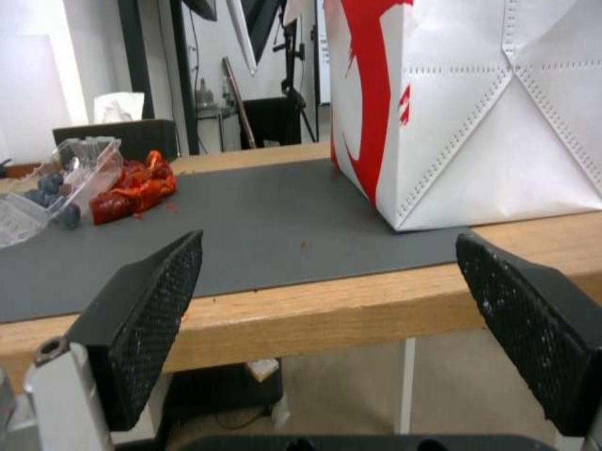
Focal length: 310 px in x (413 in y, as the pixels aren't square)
Compute the depth of the point at [522, 172] in camera coordinates. Use mm. Use a full sentence.
As far as I can tell, the point at [522, 172] is 245 millimeters from the camera.
The point at [405, 382] from the point at [522, 172], distance? Use mm. Use a full sentence.
The real-world distance between the point at [405, 382] and the point at [522, 172] is approximately 852 millimeters.
What's the spatial distance between the point at [10, 103] and the point at [164, 180]? Use mm. Use a full sentence.
The Euclidean distance from the point at [10, 103] to the point at [164, 180] measures 581 millimeters.
Find the depth of the point at [587, 375]. Use mm. Tell me briefly.
The point at [587, 375] sits 65 millimeters from the camera.
Depth estimate for the point at [583, 58], please. Use mm. Use a full sentence.
Along the camera's viewing axis, the point at [583, 58] is 228 millimeters out.
distance camera the point at [10, 103]
Use mm. Tell me briefly.
The depth of the point at [10, 103] is 713 millimeters.
